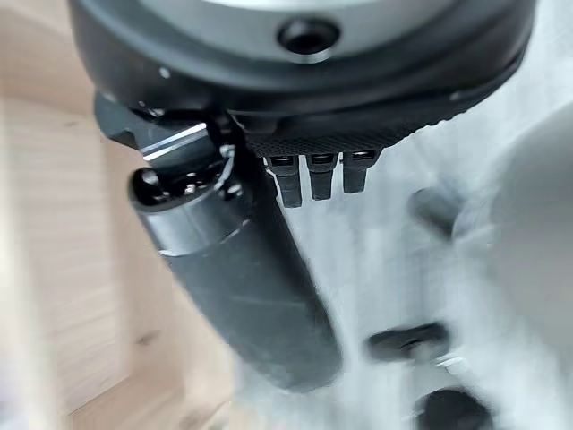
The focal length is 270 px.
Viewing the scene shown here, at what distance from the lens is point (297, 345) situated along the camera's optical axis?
9.8 cm

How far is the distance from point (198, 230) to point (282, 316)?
43mm

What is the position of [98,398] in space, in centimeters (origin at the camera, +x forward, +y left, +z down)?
(55.4, 39.3, 36.5)

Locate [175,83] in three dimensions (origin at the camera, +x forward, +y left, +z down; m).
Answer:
(0.047, 0.019, -0.024)

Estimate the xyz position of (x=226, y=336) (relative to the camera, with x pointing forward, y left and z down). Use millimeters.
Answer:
(88, 19, 37)

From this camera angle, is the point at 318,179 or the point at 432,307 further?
the point at 432,307

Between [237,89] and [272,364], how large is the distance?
0.091 m

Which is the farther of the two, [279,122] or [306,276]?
[306,276]

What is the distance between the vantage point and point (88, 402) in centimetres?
54.1

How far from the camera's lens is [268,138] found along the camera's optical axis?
66 mm

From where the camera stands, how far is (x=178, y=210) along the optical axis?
0.193 feet

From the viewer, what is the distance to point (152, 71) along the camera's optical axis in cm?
4.5

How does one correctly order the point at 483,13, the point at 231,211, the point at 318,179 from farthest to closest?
the point at 318,179, the point at 231,211, the point at 483,13

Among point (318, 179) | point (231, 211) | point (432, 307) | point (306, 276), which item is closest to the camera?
point (231, 211)

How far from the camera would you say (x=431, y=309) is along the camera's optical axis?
0.508 m

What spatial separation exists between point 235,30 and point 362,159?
2.67 inches

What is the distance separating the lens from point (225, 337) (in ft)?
0.291

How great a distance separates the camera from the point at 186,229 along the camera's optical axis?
0.202 feet

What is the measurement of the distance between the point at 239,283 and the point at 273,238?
0.016m

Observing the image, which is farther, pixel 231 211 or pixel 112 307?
pixel 112 307

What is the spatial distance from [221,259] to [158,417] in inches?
24.48

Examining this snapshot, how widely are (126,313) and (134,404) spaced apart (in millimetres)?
183

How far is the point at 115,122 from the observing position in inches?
2.20
